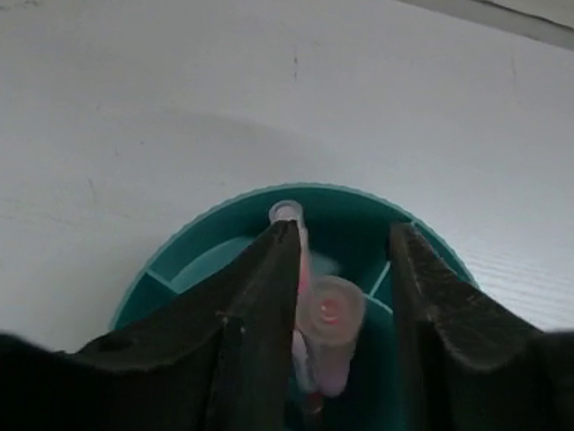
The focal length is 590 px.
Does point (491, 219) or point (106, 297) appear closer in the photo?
point (106, 297)

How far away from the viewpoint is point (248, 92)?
13.27 inches

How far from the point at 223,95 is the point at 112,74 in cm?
6.0

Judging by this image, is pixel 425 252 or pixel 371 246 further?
pixel 371 246

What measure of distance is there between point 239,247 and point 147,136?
10.9cm

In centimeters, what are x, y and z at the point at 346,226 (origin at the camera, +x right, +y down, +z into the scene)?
(2.5, 0.4, 24.2)

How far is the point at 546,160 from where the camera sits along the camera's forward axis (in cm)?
35.8

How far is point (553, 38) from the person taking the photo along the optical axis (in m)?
0.39

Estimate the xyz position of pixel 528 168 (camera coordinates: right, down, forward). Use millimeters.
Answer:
(153, -29, 354)

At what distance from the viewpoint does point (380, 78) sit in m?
0.35

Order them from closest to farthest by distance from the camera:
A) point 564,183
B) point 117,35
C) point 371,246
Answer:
point 371,246, point 117,35, point 564,183

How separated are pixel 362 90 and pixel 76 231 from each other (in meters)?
0.17

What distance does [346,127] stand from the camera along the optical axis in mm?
341

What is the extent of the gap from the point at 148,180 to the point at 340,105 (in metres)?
0.12

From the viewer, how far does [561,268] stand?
341 millimetres

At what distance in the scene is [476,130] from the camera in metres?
0.35

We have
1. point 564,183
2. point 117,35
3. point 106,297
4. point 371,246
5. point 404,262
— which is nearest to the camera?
point 404,262

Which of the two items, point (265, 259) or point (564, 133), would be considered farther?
point (564, 133)

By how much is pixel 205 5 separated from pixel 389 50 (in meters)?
0.12

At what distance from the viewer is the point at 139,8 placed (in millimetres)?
339

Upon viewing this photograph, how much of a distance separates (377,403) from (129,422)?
170 millimetres

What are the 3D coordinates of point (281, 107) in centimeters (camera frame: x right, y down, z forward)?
(-0.3, -6.3, 33.8)

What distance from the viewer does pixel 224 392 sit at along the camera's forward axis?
73 mm
